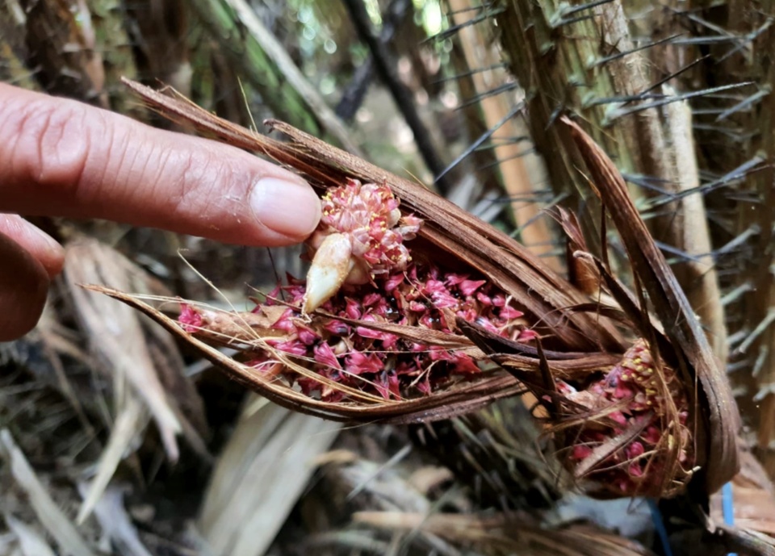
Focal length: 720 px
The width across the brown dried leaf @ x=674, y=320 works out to 1 centimetre.
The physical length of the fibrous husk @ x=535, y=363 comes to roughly 14 centimetres.
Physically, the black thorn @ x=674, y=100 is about 3 centimetres in length.
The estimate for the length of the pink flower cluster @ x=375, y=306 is 6 centimetres.
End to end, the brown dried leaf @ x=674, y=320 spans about 7 centimetres.
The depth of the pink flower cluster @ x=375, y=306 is 14 centimetres.
